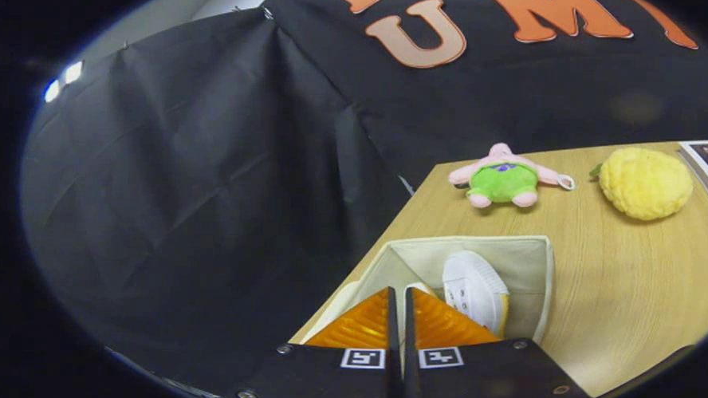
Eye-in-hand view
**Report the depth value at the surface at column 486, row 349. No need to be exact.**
3 inches.

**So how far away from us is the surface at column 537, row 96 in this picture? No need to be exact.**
19 inches.

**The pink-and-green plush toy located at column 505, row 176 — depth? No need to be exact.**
16 inches.

